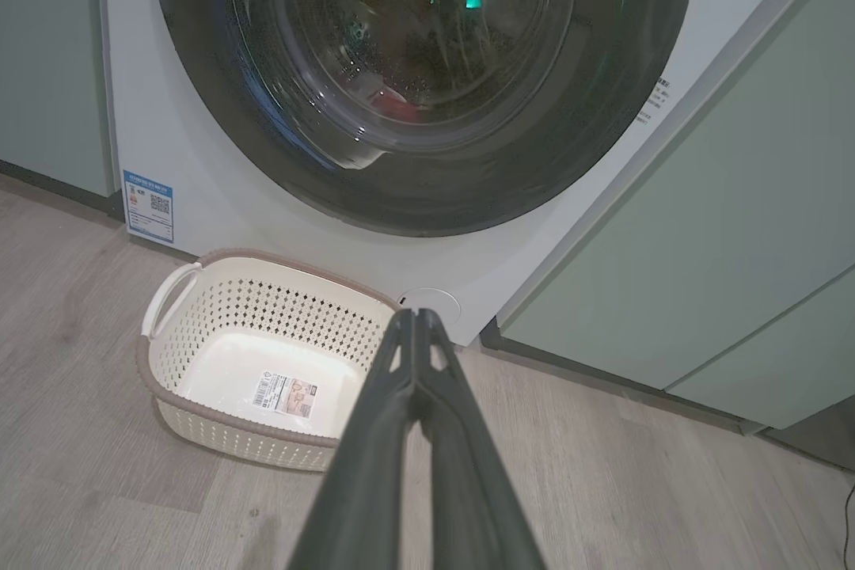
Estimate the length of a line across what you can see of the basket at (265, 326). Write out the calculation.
Actual size ≈ 24.3 cm
Opposite edges: (216, 449), (292, 261)
Apparent size = √((292 - 216)² + (449 - 261)²) = 203 px
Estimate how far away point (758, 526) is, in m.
0.778
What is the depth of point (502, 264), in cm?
58.4
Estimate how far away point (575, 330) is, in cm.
68.9
